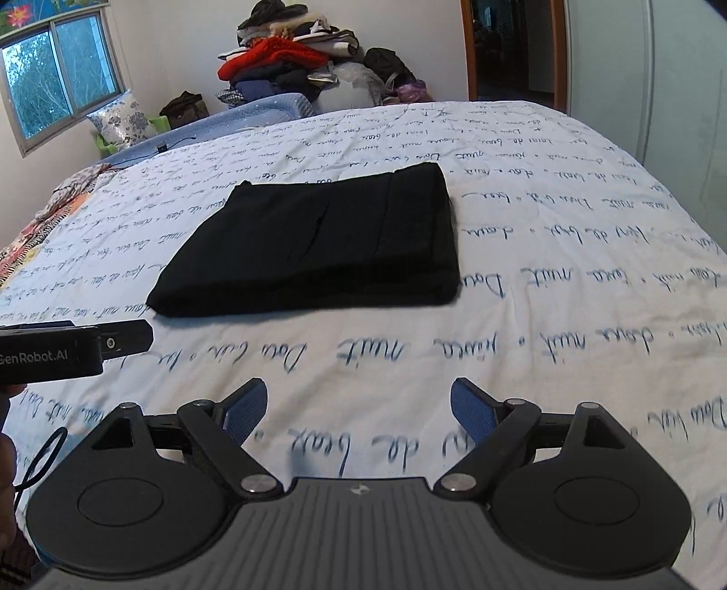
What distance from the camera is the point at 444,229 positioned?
0.960 feet

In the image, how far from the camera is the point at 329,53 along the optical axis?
182.5 centimetres

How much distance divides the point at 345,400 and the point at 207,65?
130.96 inches

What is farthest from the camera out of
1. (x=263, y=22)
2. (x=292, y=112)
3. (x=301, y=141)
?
(x=263, y=22)

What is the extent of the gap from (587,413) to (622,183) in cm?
43.0

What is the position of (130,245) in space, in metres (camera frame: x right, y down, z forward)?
(-0.361, -0.096, 0.436)

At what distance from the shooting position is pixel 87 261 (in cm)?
44.2

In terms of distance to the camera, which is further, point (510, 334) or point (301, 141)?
point (301, 141)

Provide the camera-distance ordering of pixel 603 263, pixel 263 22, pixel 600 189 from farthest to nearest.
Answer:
pixel 263 22, pixel 600 189, pixel 603 263

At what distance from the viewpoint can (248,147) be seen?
0.682 metres

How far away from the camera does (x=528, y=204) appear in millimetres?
323

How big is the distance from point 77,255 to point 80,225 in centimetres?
23.3

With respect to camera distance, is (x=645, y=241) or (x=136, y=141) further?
(x=136, y=141)

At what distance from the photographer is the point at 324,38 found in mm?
1724

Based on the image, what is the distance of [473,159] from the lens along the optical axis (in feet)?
1.403

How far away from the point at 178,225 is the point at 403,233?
34.8 centimetres

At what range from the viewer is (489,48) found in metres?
2.657

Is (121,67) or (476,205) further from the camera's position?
(121,67)

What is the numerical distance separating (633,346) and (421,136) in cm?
48.3

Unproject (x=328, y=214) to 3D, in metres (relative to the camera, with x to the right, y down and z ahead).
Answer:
(-0.033, -0.091, 0.330)

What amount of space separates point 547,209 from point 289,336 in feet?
0.945

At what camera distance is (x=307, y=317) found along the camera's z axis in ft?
0.840

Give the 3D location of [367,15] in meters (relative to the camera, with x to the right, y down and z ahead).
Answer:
(0.046, -2.177, 1.847)
